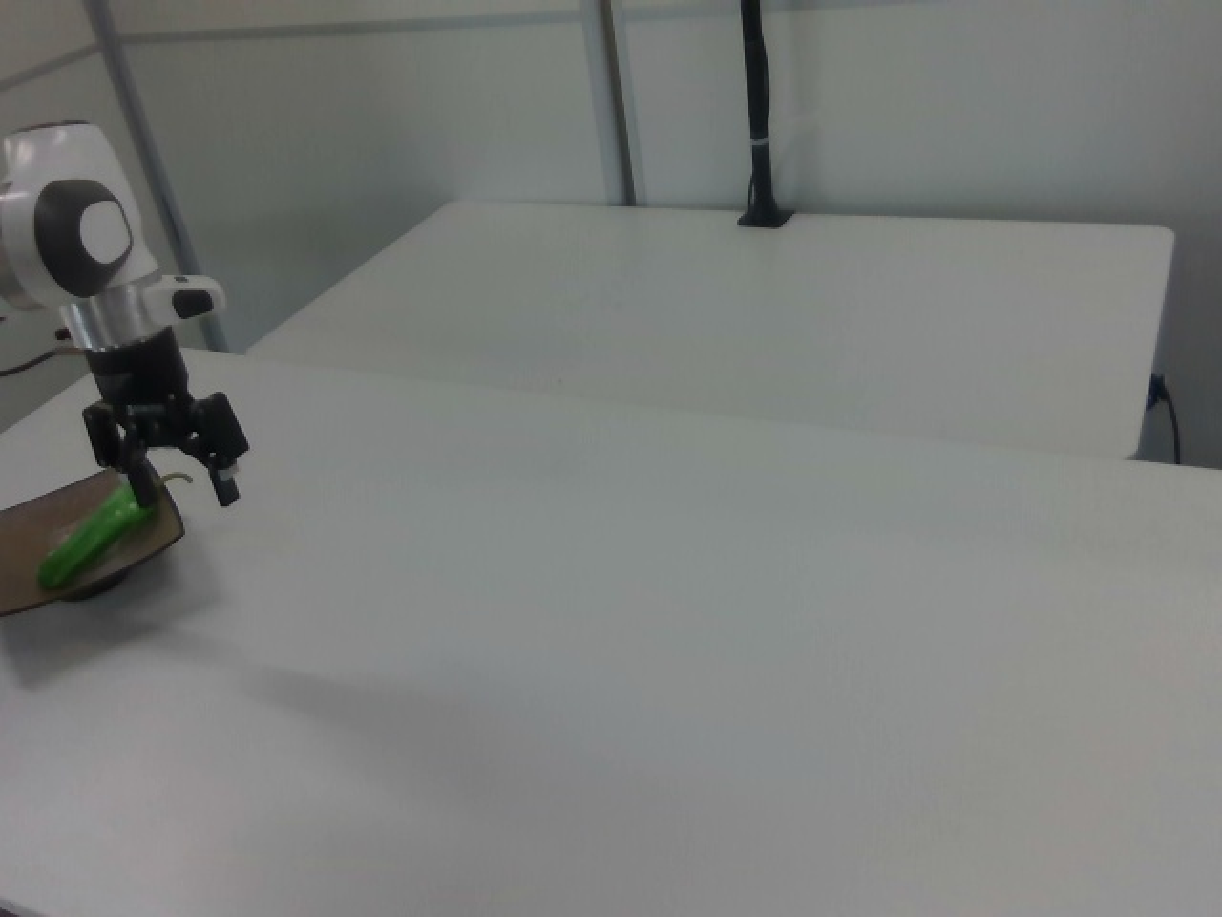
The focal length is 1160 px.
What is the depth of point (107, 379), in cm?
99.8
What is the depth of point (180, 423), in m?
1.03
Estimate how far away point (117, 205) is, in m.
0.92
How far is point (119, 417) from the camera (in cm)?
105.0
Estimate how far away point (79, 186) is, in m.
0.89
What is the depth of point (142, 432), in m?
1.05
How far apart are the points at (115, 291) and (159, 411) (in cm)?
11.9
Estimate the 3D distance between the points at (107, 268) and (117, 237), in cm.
3.0
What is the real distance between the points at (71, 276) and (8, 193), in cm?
7.3
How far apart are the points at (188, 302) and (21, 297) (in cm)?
15.1
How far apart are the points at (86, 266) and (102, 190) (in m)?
0.08
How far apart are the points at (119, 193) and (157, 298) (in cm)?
9.0
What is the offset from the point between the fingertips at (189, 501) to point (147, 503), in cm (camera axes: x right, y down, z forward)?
-4.3, 0.2, 1.0
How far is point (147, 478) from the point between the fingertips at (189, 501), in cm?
5.0
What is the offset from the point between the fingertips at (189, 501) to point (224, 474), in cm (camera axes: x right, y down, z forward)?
4.5, -2.6, -3.7
